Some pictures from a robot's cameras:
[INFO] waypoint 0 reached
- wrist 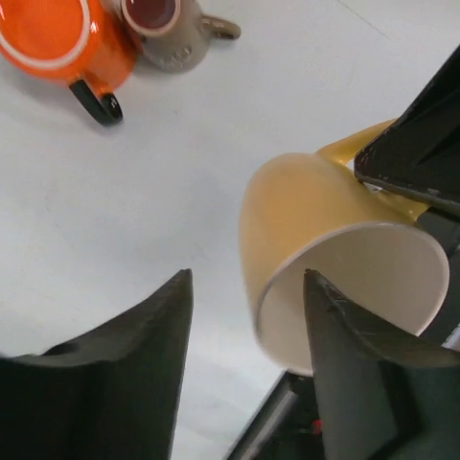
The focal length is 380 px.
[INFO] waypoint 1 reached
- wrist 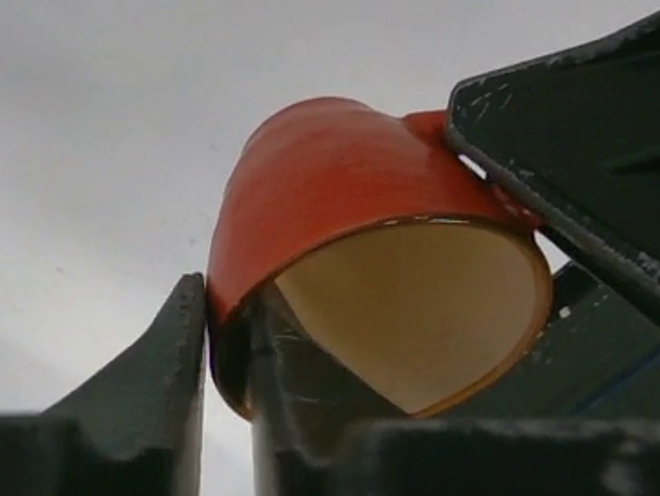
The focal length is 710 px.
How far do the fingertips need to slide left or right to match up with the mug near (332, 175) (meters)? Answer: 0.018 m right, roughly.
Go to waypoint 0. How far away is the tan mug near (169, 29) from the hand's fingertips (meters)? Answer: 0.204 m away.
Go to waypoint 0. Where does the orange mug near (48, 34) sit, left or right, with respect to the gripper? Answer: It's left for the orange mug near (48, 34).
